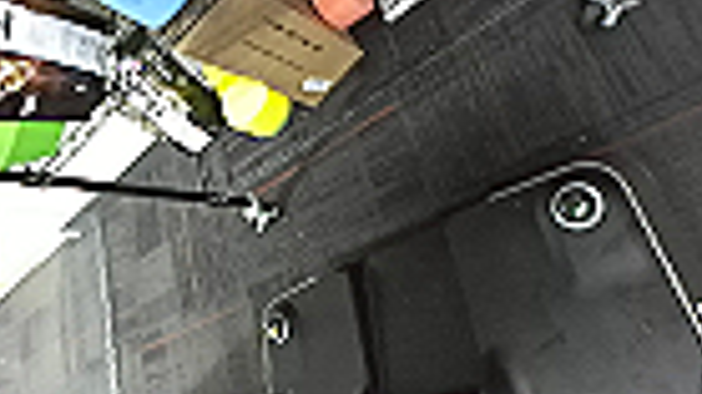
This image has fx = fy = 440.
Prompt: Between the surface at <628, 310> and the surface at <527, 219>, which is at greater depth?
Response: The surface at <527, 219>.

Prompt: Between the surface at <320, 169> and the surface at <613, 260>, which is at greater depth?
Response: The surface at <320, 169>.

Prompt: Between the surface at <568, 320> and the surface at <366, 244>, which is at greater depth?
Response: The surface at <366, 244>.

